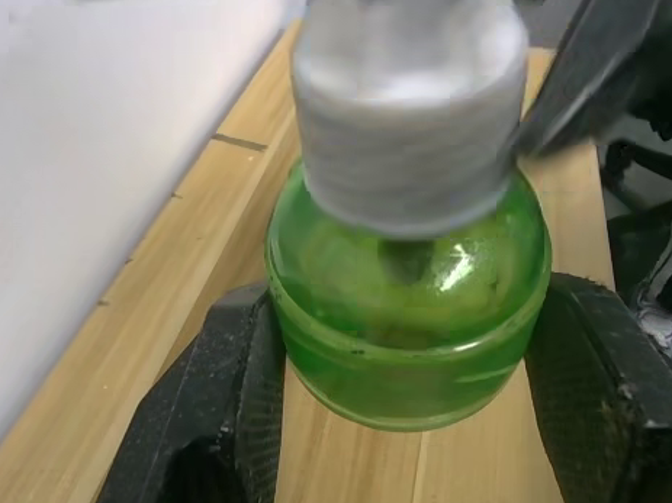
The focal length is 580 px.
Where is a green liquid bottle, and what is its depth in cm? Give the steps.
Pixel: (407, 334)
Edge pixels: (271, 295), (540, 304)
Span in pixels = √((540 - 271)² + (304 - 295)²) = 269 px
Actual span ≈ 3.8 cm
Depth = focal length × actual span / span in pixels = 580 × 3.8 / 269 = 8.2 cm
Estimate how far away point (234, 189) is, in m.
0.39
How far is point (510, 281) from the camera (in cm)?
7.7
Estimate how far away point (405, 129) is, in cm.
6.0
